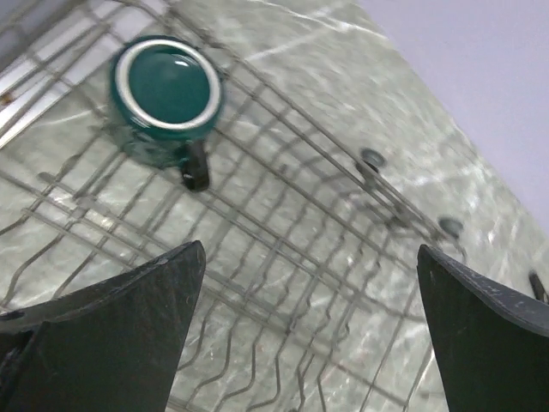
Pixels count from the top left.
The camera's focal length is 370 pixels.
Stitching this image onto the right end of a panorama, would the green mug sit nearer the stitch line than the far edge?
A: no B: yes
Answer: B: yes
On a round trip from its current spot to the green mug and back, does the gripper's return leg head left in the camera view?
A: yes B: no
Answer: B: no
